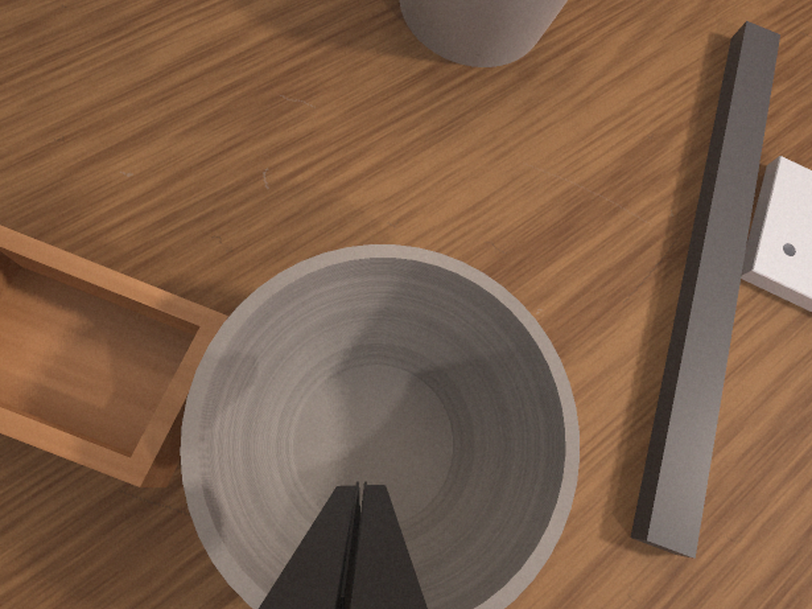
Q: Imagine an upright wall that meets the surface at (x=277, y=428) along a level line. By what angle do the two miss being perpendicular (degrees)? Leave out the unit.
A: 62
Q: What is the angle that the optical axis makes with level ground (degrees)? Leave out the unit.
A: 71
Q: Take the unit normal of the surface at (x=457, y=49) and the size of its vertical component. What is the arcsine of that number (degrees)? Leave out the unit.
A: 9
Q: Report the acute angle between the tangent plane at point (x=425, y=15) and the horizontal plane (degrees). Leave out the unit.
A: 81
